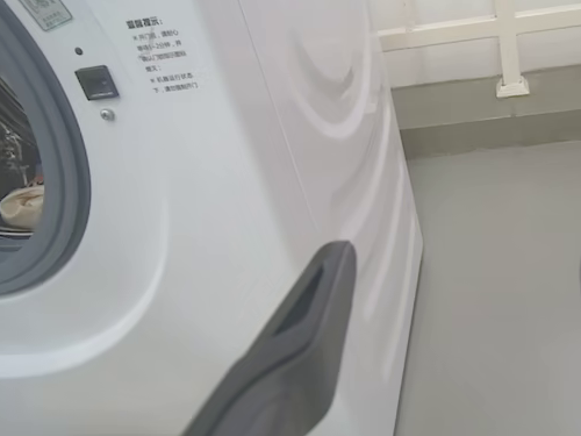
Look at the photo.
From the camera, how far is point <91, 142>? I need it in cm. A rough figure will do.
It's 46 centimeters away.
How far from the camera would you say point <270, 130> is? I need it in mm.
424 millimeters or so.
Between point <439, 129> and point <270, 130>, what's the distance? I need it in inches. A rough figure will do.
Estimated: 33 inches.
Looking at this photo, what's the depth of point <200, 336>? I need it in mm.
Close to 513 millimeters.
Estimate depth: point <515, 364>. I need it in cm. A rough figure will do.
Close to 69 centimeters.
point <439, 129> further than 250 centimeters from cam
No.
